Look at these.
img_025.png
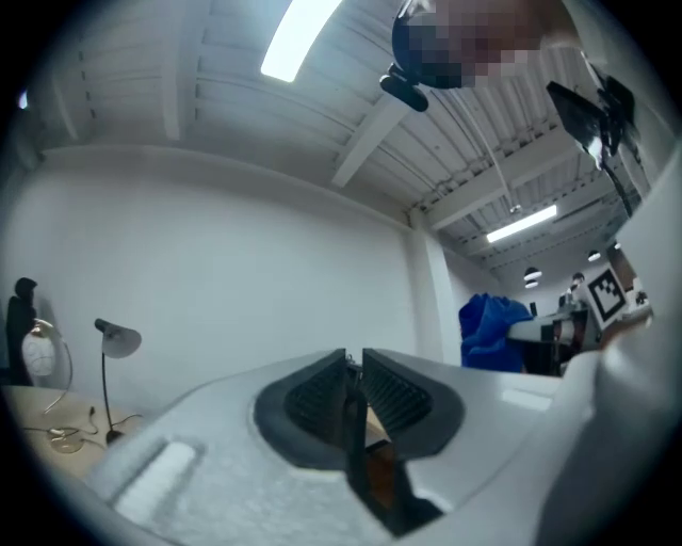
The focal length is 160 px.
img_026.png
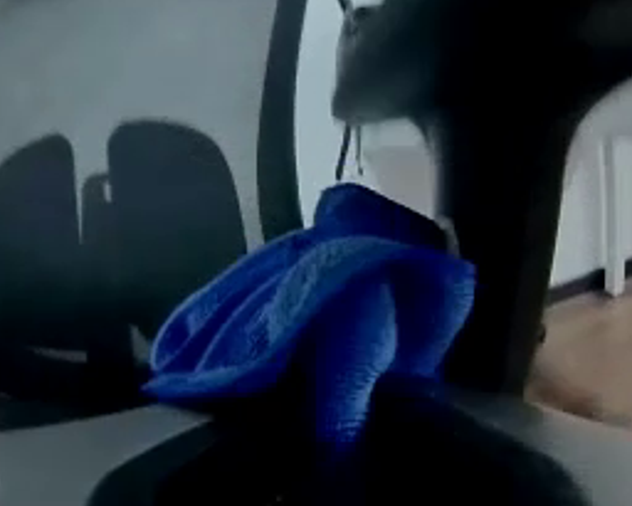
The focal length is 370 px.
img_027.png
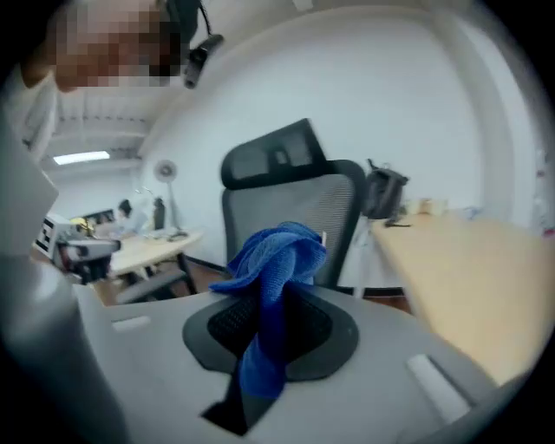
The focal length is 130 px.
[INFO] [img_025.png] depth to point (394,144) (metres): 1.29
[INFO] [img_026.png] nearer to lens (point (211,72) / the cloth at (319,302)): cloth at (319,302)
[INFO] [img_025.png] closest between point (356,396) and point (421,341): point (356,396)
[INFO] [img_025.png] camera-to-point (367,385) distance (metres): 0.10
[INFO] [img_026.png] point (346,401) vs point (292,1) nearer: point (346,401)
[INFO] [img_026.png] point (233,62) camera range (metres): 0.32
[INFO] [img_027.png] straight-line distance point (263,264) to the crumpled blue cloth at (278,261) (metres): 0.01
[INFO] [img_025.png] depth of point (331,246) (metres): 1.33
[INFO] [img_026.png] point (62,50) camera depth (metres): 0.33
